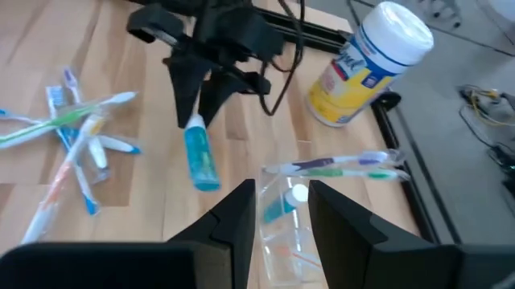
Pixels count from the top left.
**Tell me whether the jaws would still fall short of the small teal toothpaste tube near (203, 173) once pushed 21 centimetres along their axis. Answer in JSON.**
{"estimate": false}

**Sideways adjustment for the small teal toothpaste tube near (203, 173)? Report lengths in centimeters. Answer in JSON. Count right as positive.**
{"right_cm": -6}

